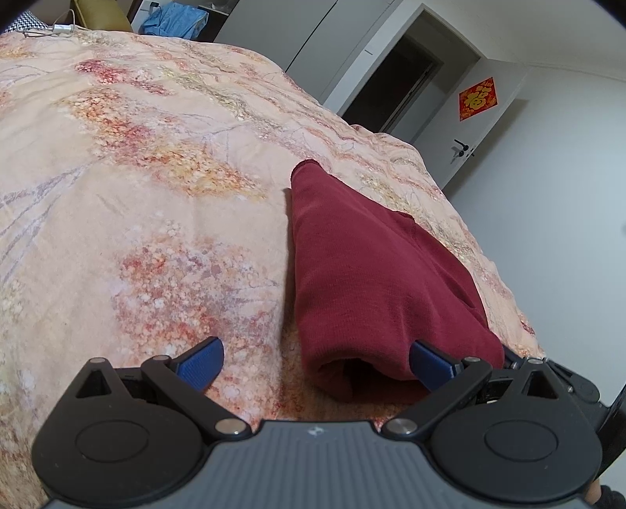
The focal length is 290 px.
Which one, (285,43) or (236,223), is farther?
(285,43)

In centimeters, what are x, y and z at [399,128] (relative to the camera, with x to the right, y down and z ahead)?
(126.7, -188.3, 394.3)

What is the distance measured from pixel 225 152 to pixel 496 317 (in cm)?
53.4

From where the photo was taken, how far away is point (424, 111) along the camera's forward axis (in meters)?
3.705

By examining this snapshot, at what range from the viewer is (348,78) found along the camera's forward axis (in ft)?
8.193

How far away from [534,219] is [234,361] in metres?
2.213

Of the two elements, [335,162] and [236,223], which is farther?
[335,162]

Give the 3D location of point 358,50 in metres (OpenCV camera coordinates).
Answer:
(0.423, -1.996, 2.332)

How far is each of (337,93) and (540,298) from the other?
2489 mm

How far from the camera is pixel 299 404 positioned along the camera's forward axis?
0.158 meters

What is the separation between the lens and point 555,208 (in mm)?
1477

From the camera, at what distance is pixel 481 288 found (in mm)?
534

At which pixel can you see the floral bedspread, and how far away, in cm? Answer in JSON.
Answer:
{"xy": [148, 219], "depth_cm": 18.7}

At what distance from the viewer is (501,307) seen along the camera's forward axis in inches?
20.63

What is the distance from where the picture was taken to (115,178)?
0.193 metres

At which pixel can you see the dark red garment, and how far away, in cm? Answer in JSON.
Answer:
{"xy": [376, 282], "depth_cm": 16.0}

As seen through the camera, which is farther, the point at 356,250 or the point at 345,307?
the point at 356,250

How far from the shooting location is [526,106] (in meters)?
1.984

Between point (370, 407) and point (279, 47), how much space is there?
3.005 m
